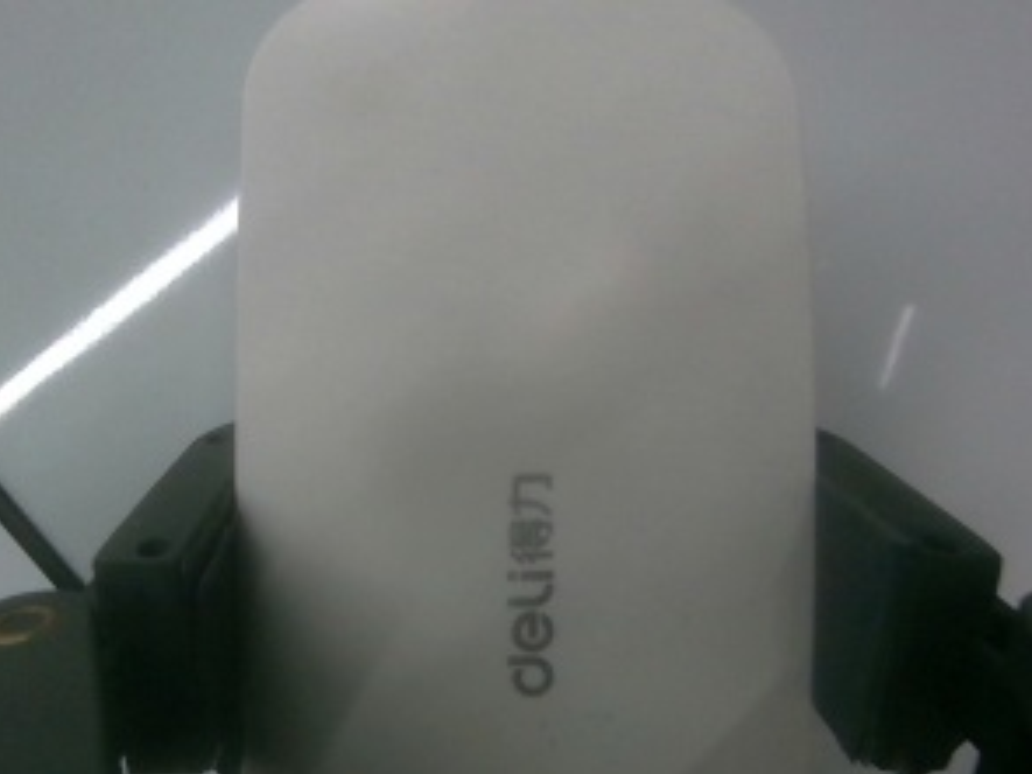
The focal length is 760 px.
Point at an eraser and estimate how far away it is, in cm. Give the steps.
Pixel: (516, 436)
Edge pixels: (239, 420), (813, 420)
Size in the image = 813 - 239 = 574 px
True size ≈ 6.4 cm
Distance from the camera = focal length · true size / size in the image = 760 · 6.4 / 574 = 8.5 cm
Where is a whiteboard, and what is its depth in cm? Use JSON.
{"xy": [953, 159], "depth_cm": 11.4}
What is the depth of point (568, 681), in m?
0.08
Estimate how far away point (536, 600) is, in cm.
8.2
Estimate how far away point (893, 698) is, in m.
0.07
